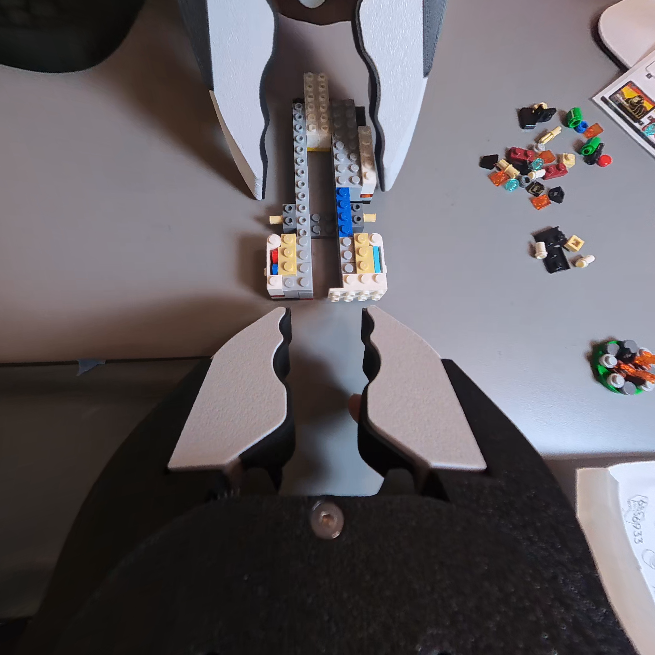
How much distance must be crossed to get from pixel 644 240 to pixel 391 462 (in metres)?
0.247

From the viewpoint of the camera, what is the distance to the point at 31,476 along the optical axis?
0.128 metres

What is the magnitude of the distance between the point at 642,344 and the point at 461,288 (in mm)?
117

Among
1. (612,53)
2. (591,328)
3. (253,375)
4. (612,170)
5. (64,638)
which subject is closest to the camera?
(64,638)

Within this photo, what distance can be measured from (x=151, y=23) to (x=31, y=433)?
28.1 cm

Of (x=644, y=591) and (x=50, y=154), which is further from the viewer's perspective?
(x=50, y=154)

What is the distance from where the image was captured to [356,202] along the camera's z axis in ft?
0.585

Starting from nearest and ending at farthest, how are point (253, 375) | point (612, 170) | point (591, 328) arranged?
point (253, 375) < point (591, 328) < point (612, 170)

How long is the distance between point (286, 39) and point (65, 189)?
187 mm

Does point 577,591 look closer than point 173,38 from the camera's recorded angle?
Yes

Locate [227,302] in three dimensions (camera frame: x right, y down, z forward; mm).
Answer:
(-60, -15, 164)

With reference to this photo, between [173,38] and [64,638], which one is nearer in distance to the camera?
[64,638]

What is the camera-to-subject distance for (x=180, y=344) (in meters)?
0.157

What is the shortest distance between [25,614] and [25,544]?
29mm

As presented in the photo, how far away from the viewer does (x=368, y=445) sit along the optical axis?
74mm

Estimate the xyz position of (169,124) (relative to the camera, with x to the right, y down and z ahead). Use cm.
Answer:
(-10.6, -13.7, 18.5)

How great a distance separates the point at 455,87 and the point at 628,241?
16.2cm

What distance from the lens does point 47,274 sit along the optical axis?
16.1 centimetres

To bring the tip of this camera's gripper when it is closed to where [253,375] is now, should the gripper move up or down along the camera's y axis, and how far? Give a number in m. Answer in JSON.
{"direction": "down", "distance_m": 0.023}

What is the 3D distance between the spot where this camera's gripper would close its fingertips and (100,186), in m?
0.167

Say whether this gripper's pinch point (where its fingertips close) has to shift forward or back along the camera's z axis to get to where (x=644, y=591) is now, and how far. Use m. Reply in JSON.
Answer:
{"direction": "back", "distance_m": 0.023}

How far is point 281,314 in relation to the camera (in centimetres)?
11.7

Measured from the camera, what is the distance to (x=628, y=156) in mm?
198

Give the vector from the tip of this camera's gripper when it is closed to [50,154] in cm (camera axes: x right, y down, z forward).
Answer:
(-17.7, -10.3, 3.2)

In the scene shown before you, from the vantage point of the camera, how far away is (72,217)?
16.9 centimetres

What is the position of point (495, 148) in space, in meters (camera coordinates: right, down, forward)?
(0.119, -0.127, 0.194)

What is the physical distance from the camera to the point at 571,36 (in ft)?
0.714
